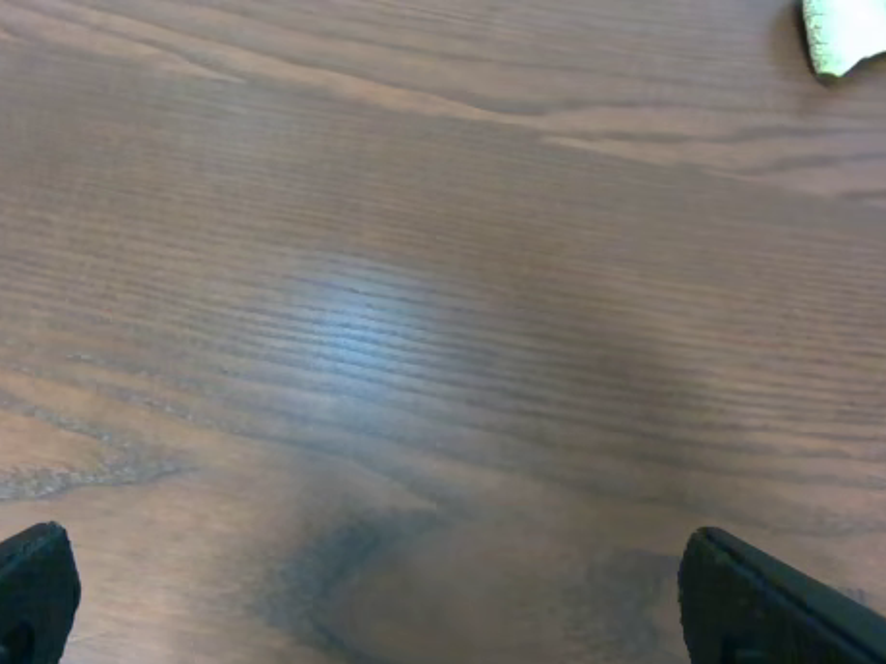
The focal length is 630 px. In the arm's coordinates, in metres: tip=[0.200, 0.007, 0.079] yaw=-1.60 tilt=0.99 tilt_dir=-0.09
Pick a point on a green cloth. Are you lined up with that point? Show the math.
Green cloth: pixel (852, 29)
Spot straight below the gripper: (338, 646)
Gap right in the picture ≈ 0.263 m
Gap up in the picture ≈ 0.300 m
Picture right, in the arm's axes = (cos(yaw), sin(yaw)) = (cos(-1.60), sin(-1.60)) = (-0.029, -1.000)
Picture up, in the arm's axes = (-sin(yaw), cos(yaw)) = (1.000, -0.029)
Move = gap right × picture right + gap up × picture up = 0.263 × (-0.029, -1.000) + 0.300 × (1.000, -0.029) = (0.292, -0.272) m
Target = tip + move = (0.200, 0.007) + (0.292, -0.272) = (0.492, -0.265) m
Distance to move = √(0.292² + (-0.272)²) = 0.399 m
Lined up (within 0.02 m)? 0.399 ≥ 0.02, so no
